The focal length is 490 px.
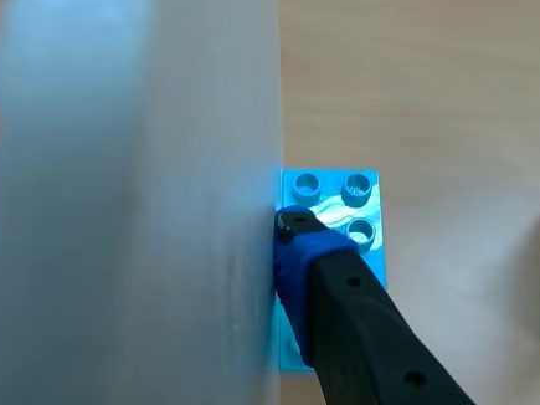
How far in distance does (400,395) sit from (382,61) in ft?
0.787

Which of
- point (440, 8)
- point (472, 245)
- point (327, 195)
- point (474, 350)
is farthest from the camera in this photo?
point (440, 8)

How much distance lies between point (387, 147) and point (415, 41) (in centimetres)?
7.8

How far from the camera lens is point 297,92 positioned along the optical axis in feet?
0.883

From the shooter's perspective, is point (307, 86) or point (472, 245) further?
point (307, 86)

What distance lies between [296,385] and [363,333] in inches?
4.97

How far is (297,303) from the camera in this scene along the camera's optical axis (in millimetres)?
109

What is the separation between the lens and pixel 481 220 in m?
0.214

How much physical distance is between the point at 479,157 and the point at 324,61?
104 mm

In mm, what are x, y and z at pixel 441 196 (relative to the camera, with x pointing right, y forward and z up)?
(81, 223, 3)

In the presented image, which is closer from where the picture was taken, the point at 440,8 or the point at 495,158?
the point at 495,158

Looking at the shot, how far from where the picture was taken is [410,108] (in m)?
0.253

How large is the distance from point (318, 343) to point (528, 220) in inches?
6.03

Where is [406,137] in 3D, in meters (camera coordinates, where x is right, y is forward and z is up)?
(0.070, 0.244, 0.033)

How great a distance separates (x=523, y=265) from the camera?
0.654 feet

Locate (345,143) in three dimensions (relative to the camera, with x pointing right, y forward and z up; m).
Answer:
(0.039, 0.247, 0.030)

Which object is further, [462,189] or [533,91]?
[533,91]

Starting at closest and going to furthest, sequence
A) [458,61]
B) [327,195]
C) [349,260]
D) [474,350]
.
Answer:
[349,260]
[327,195]
[474,350]
[458,61]

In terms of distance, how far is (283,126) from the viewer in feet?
0.846

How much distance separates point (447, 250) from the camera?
0.685 ft

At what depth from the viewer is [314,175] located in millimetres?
156

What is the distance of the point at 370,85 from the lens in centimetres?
26.5

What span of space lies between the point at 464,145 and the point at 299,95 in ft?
0.301
